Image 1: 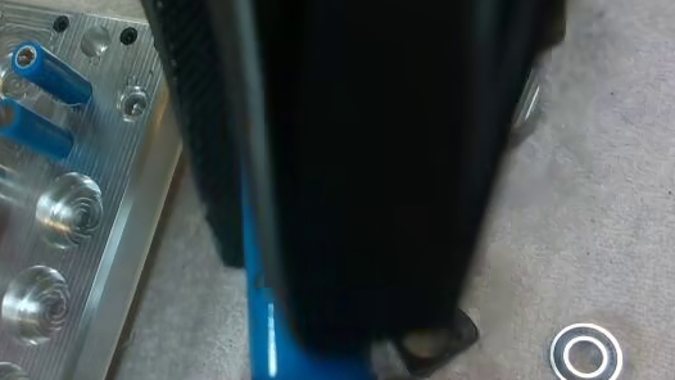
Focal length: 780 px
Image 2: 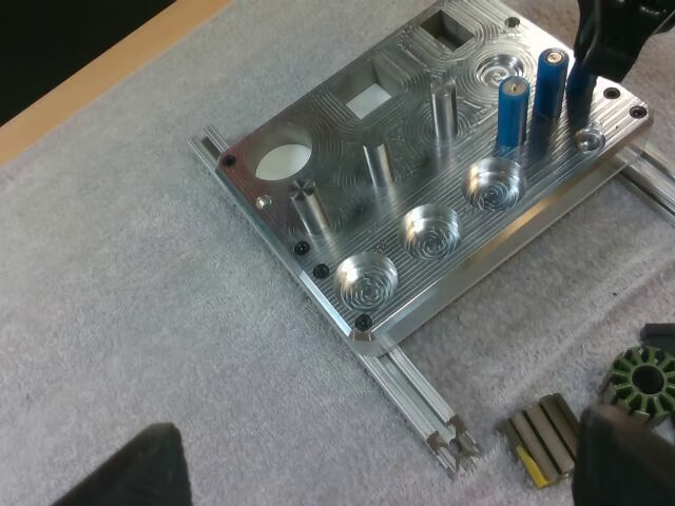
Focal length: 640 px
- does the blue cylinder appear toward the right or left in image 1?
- Left
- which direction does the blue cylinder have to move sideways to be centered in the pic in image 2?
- Left
